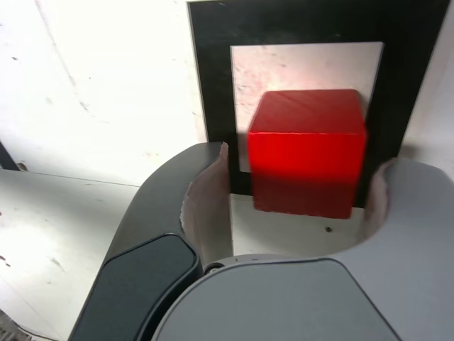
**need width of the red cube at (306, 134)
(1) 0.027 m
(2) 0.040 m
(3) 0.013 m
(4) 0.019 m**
2

